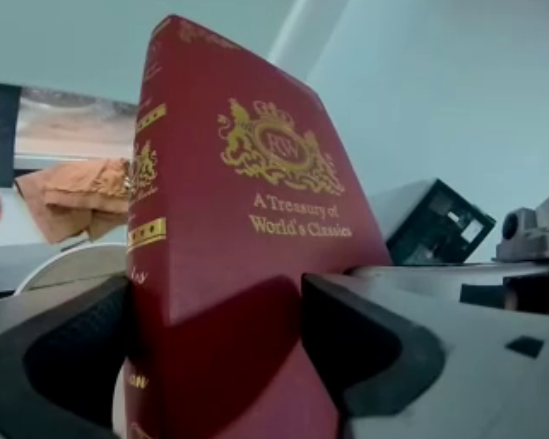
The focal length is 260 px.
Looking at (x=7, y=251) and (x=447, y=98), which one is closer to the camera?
(x=7, y=251)

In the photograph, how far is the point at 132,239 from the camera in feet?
0.331

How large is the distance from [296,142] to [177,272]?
107 mm

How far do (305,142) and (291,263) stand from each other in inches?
3.18

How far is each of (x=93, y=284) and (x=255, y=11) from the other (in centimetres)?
99.6

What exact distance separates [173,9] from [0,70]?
51.0 cm

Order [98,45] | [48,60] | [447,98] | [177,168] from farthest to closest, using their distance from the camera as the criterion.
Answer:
[447,98]
[98,45]
[48,60]
[177,168]

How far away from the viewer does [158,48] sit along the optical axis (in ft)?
0.380

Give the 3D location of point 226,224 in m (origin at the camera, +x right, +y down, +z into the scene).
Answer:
(-0.021, 0.003, 0.116)

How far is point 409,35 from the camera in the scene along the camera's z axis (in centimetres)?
135.1

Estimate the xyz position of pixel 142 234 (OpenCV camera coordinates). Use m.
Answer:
(-0.053, 0.008, 0.100)

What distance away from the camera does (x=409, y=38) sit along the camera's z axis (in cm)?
138.0

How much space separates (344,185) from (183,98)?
4.88 inches

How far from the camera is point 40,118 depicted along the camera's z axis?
2.223 ft

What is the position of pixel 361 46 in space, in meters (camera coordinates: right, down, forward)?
(0.445, -0.764, 1.033)

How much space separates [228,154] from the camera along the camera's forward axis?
12.4 cm

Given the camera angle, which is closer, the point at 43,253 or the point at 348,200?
the point at 348,200

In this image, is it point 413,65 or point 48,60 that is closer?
point 48,60

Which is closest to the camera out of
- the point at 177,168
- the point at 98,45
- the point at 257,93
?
the point at 177,168

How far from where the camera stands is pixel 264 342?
11.8 cm

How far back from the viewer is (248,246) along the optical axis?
12.1 centimetres

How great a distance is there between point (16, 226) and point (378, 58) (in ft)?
5.848

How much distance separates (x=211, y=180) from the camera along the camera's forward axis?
115 millimetres
